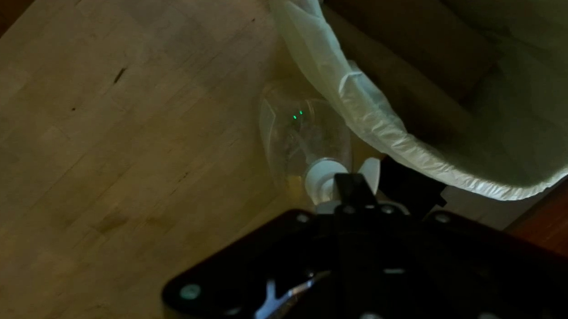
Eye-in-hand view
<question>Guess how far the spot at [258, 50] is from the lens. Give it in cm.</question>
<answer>39.5 centimeters</answer>
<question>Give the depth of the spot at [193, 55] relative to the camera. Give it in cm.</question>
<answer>38.7 centimeters</answer>
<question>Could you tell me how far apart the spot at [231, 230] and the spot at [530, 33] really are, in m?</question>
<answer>0.397 meters</answer>
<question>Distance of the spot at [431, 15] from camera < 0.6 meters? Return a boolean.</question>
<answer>true</answer>
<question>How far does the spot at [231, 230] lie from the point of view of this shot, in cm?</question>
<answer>46.5 centimeters</answer>
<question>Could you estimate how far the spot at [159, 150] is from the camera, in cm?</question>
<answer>41.6 centimeters</answer>
